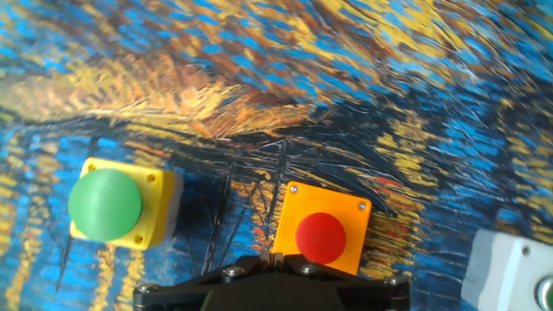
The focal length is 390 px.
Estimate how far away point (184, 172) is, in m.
0.401
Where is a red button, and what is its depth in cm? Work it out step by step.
Pixel: (320, 233)
Endpoints: (303, 220), (339, 256)
Size in the image = sqrt((339 - 303)^2 + (256 - 220)^2) = 51 px
True size ≈ 3.9 cm
Distance = focal length * true size / size in the image = 390 * 3.9 / 51 = 29.8 cm
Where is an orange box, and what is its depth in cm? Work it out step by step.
Pixel: (312, 202)
Endpoints: (280, 217), (363, 237)
Size in the image = sqrt((363 - 280)^2 + (237 - 217)^2) = 85 px
True size ≈ 7.0 cm
Distance = focal length * true size / size in the image = 390 * 7.0 / 85 = 32.1 cm
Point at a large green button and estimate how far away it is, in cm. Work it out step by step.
Pixel: (104, 206)
Endpoints: (68, 205), (141, 205)
Size in the image = 141 - 68 = 73 px
True size ≈ 5.9 cm
Distance = focal length * true size / size in the image = 390 * 5.9 / 73 = 31.5 cm
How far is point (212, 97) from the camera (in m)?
0.407
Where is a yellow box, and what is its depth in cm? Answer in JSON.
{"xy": [160, 184], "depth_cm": 33.6}
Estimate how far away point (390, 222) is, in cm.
38.5
